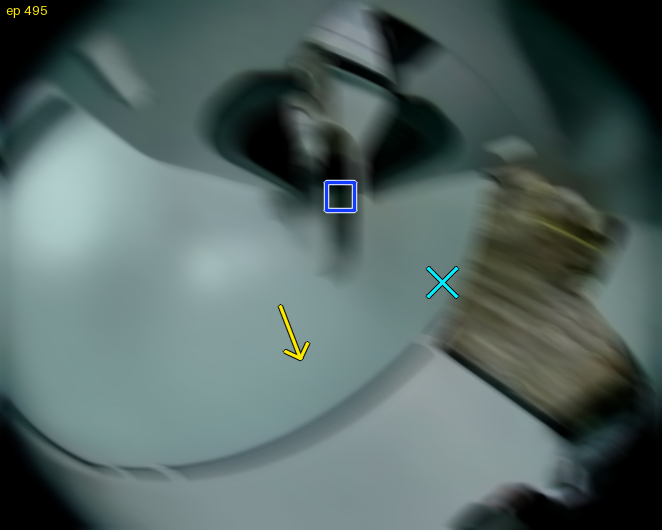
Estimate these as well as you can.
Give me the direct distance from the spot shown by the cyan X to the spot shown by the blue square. ~52.8 cm
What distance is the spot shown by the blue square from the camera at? ~8.2 cm
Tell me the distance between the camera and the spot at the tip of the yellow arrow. ~21.9 cm
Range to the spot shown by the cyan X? ~45.2 cm
